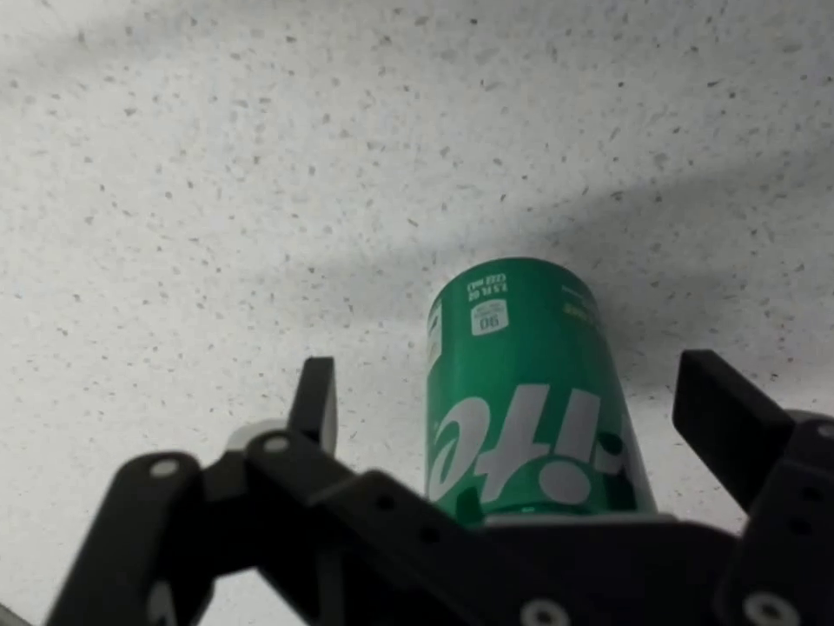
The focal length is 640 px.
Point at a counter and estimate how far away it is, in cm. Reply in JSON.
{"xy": [129, 216], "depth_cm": 21.3}
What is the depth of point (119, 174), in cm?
20.3
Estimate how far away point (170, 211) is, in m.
0.21
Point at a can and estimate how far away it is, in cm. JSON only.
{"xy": [525, 352], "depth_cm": 17.8}
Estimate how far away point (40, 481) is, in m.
0.32
